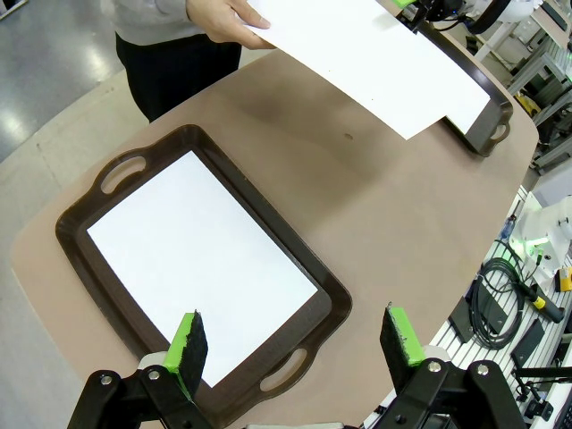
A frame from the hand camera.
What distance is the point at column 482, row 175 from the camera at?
61.5 centimetres

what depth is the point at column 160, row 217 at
46.0 centimetres

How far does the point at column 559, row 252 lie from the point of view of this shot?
66.8 centimetres

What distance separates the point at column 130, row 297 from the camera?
41.9 centimetres

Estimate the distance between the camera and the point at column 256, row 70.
58.2 centimetres

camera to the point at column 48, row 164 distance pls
129.1 centimetres

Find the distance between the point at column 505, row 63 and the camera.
213.4 centimetres

